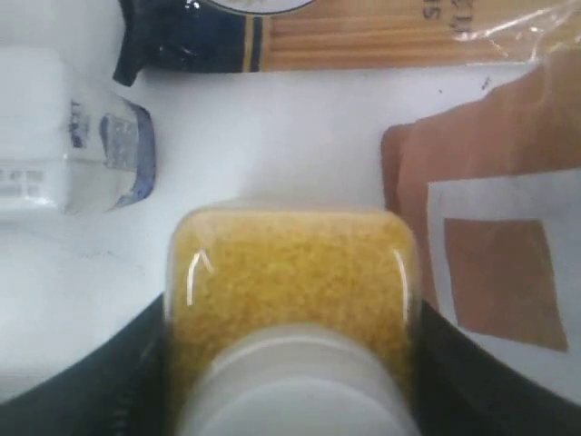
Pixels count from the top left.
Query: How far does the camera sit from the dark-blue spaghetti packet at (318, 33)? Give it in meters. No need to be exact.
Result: I'd estimate 0.20m.
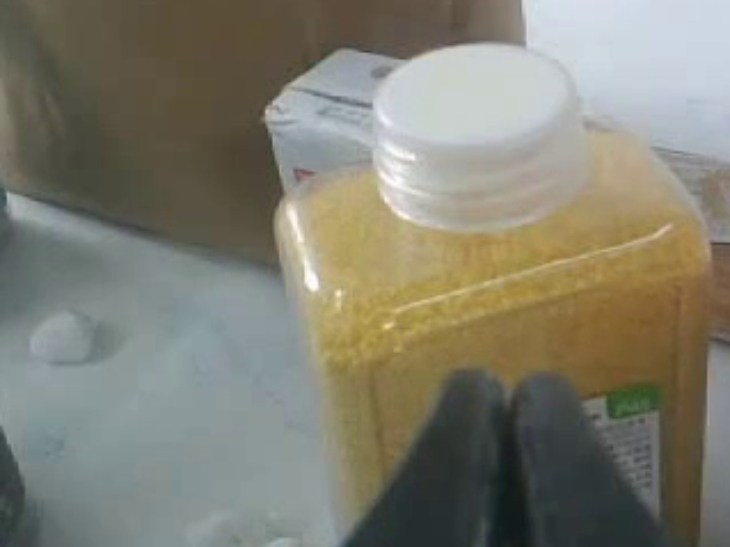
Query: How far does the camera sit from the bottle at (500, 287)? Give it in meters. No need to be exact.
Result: I'd estimate 0.21m.
